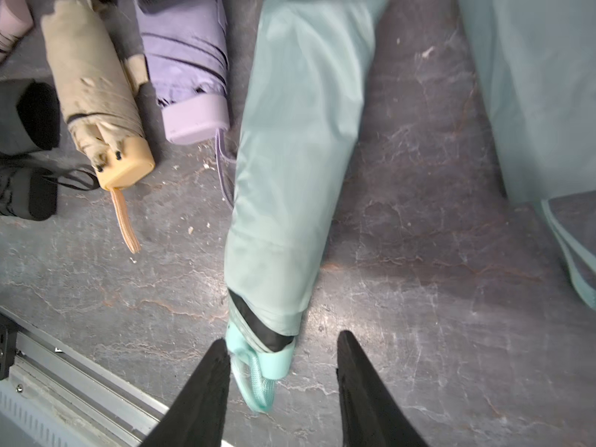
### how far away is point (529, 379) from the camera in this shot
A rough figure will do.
~161mm.

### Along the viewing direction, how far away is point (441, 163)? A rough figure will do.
~167mm.

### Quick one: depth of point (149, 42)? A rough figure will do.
~185mm.

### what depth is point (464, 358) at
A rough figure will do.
~169mm.

